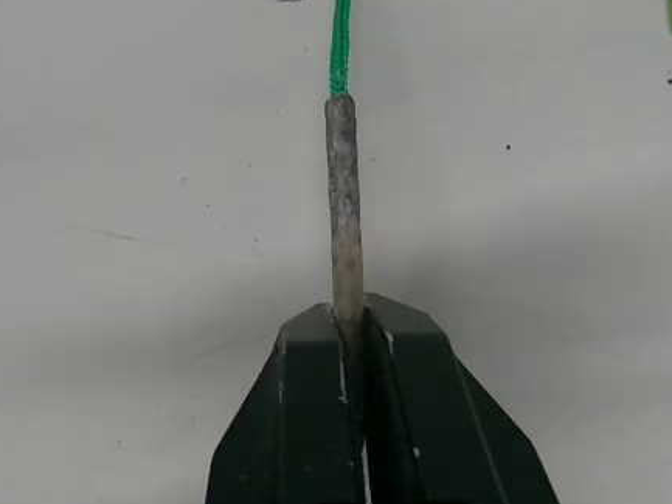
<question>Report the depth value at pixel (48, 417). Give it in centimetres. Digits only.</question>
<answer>10.4</answer>
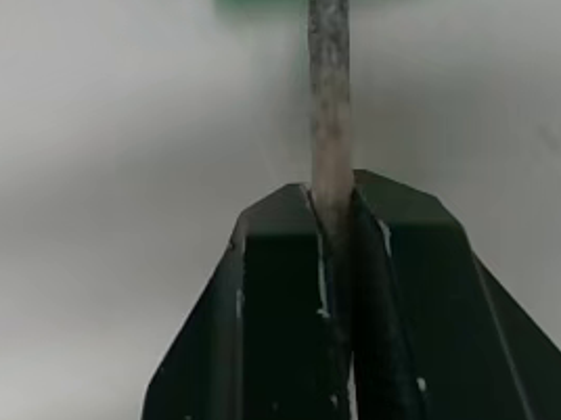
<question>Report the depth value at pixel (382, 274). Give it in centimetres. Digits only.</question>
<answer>7.6</answer>
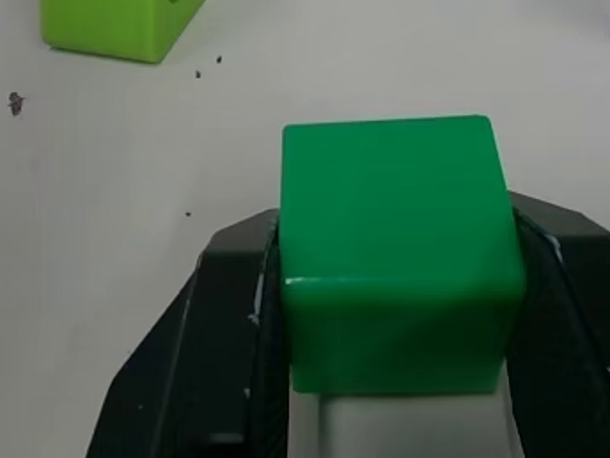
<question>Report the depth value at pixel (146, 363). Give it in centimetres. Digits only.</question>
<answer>6.7</answer>
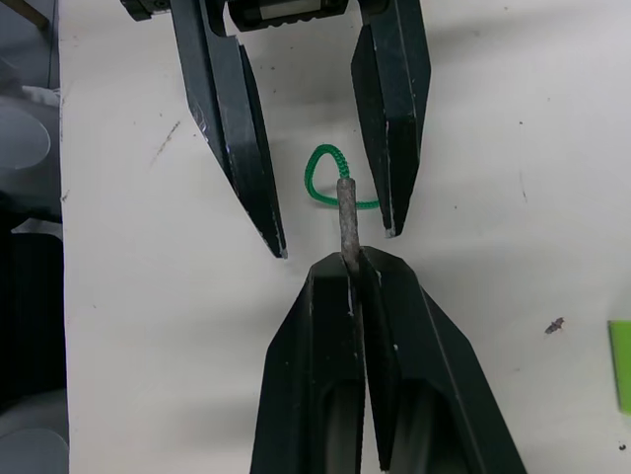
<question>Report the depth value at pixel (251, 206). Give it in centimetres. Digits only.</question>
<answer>9.8</answer>
